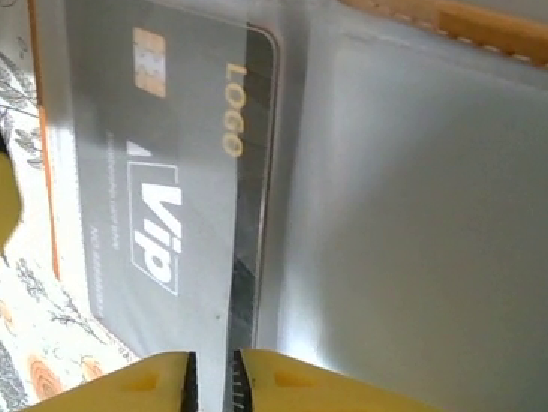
Operator: Straight-line distance, the pocket at (160, 183) to the point at (312, 114)? Answer in m. A rough figure will do.
Robot: 0.04 m
Operator: Range to the point at (357, 198)? Answer in m. A rough figure will do.
Robot: 0.08 m
Operator: Give me the depth of the pocket at (160, 183). Answer in m. A rough figure will do.
Robot: 0.11 m
